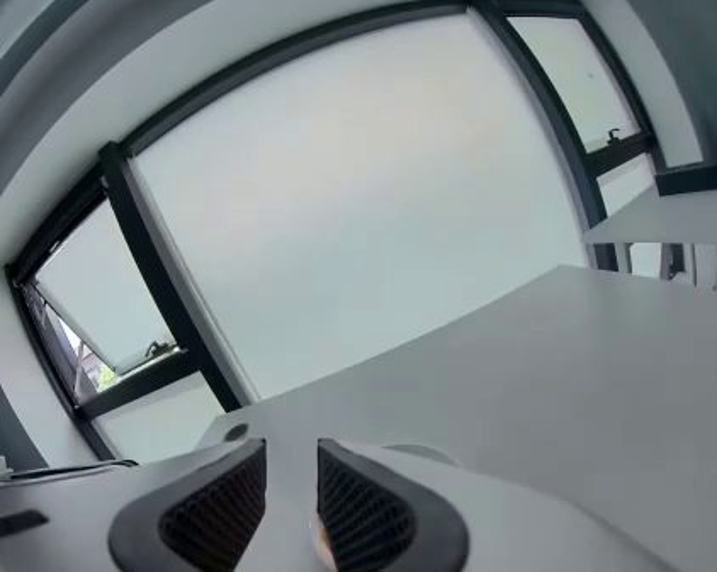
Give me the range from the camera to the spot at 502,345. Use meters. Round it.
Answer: Depth: 0.40 meters.
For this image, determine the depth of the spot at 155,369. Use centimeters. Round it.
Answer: 74 centimeters.
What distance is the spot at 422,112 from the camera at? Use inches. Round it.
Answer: The camera is 34 inches from the spot at 422,112.
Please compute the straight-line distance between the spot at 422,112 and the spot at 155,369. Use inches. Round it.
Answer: Close to 54 inches.
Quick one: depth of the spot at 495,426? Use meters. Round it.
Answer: Around 0.25 meters.
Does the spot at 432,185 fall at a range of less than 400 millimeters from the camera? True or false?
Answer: False
